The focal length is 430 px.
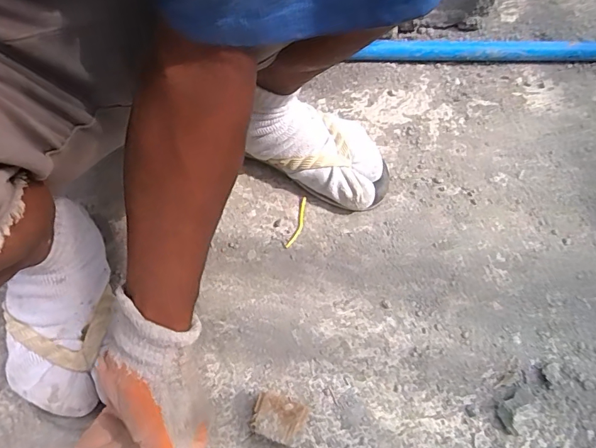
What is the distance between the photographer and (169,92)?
0.26 m

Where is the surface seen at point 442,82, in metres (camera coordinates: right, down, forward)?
(0.207, -0.202, 0.609)

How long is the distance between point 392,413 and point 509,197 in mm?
290

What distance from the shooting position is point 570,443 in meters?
0.39

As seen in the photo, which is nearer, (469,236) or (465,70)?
(469,236)

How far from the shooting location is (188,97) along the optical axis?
261mm

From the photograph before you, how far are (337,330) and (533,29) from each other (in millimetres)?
540

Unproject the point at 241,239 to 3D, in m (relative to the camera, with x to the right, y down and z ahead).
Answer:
(-0.065, 0.018, 0.494)

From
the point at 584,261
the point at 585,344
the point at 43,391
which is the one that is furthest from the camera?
the point at 584,261

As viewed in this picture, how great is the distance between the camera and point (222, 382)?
1.373 ft

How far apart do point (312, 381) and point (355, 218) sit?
0.19m

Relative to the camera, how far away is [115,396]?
0.31 m

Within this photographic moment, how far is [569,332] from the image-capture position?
1.425 ft

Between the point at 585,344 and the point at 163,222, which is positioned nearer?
the point at 163,222

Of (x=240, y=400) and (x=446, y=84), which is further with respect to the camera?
(x=446, y=84)

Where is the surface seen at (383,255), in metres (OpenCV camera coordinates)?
(0.096, 0.035, 0.481)

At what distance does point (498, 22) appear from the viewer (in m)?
0.66

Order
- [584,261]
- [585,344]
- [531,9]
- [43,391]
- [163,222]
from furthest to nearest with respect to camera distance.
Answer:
[531,9] → [584,261] → [585,344] → [43,391] → [163,222]

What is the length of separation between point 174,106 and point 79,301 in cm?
23.3

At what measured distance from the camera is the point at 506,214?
50.3cm

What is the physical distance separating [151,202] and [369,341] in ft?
0.87

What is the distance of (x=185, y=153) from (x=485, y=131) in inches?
17.25

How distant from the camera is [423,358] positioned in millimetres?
427
